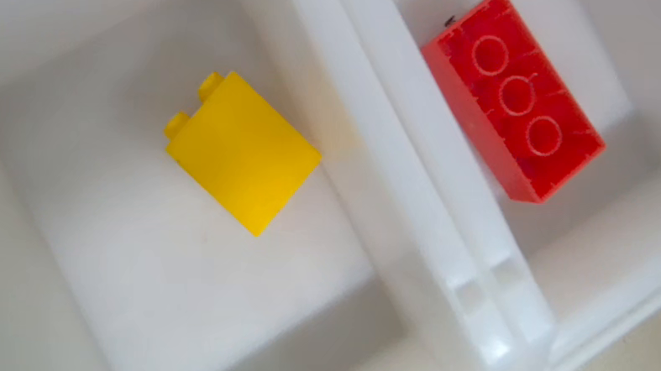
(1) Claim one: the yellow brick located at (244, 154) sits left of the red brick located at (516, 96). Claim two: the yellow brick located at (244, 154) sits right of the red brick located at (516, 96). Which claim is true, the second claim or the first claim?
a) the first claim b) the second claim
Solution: a) the first claim
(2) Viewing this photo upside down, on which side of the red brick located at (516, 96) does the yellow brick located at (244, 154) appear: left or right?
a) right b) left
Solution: a) right
